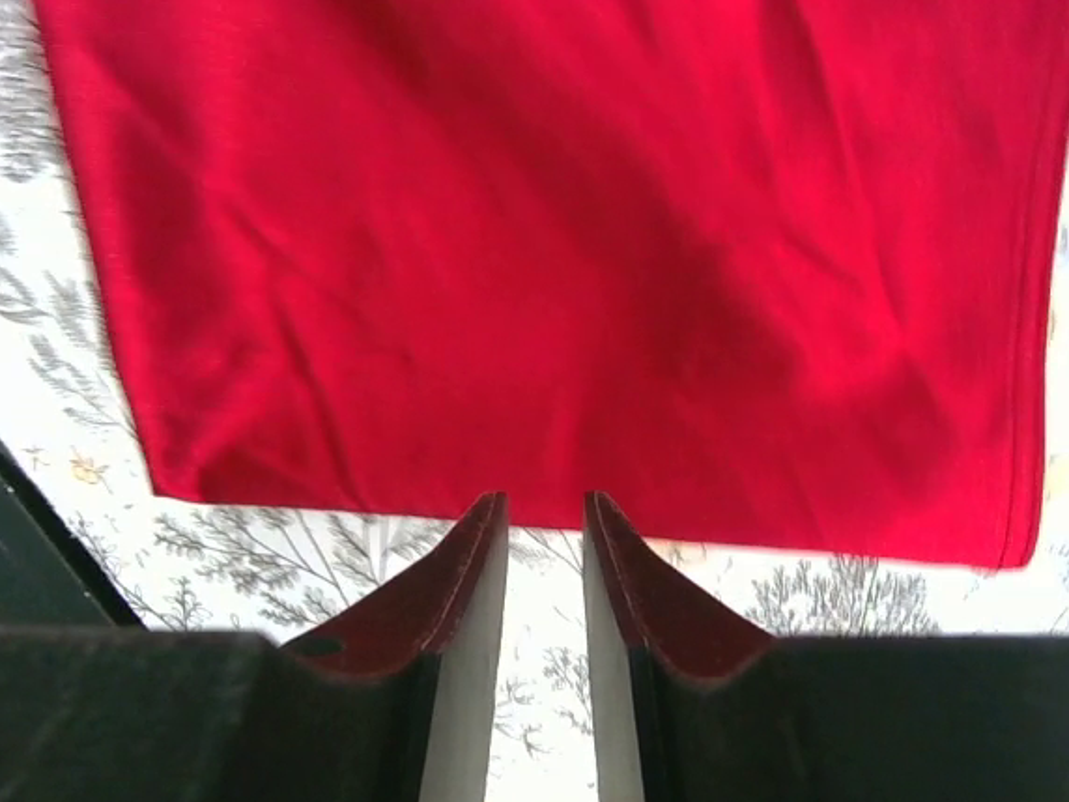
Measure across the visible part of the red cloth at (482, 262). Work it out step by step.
Physical size ≈ 24.7 cm
Opposite edges: (98, 262), (1049, 262)
Size in the image = 1049 - 98 = 951 px
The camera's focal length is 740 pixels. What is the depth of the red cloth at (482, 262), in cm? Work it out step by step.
Depth = focal length * physical size / size in the image = 740 * 24.7 / 951 = 19.2 cm
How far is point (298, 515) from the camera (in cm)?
22.9
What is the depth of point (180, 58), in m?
0.182
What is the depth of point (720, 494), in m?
0.203
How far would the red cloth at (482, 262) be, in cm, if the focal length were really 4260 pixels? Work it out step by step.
Depth = focal length * physical size / size in the image = 4260 * 24.7 / 951 = 110.6 cm
